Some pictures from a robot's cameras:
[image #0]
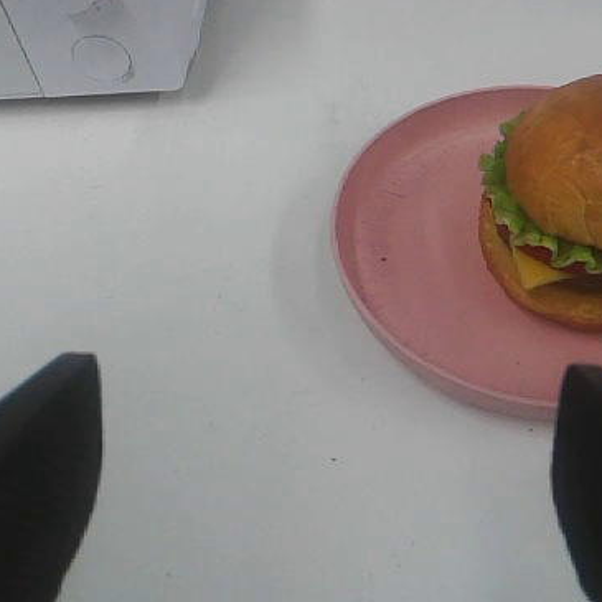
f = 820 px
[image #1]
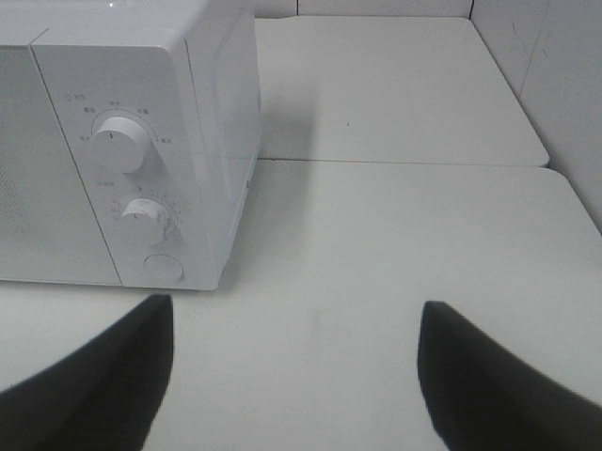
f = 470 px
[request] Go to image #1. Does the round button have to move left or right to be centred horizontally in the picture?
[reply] right
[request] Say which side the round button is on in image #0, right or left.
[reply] left
